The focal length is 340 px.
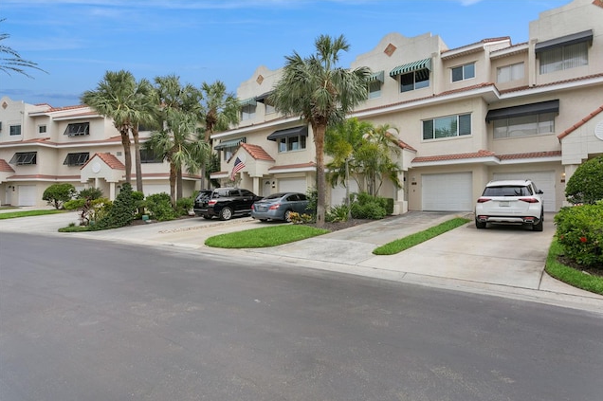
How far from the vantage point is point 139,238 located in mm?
14146

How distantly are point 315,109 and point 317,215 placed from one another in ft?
15.1

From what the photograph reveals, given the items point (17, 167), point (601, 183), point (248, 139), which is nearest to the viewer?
point (601, 183)

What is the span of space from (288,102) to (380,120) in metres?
9.42

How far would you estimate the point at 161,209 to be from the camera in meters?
20.5

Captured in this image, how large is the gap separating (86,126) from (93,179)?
7.47m

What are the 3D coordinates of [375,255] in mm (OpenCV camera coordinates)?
(2029, 1502, 9318)

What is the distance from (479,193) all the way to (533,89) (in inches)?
239

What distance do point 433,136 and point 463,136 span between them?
1.66 metres

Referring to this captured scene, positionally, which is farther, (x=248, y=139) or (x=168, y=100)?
(x=248, y=139)

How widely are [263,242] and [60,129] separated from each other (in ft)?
127

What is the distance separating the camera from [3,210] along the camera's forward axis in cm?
2973

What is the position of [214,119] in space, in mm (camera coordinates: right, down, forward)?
(-6914, -6415, 27245)

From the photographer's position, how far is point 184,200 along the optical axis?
75.0 feet

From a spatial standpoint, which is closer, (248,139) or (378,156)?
(378,156)

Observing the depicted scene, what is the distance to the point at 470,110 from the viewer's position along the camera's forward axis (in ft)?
61.1

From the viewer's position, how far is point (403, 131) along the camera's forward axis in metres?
21.3

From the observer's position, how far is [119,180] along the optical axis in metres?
32.7

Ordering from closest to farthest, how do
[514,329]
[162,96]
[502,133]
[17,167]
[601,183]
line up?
[514,329] → [601,183] → [502,133] → [162,96] → [17,167]

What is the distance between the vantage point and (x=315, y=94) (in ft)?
46.1

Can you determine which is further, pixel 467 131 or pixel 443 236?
pixel 467 131

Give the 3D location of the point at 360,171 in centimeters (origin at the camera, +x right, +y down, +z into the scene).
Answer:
(347, -171, 2000)

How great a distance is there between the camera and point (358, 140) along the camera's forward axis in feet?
56.6
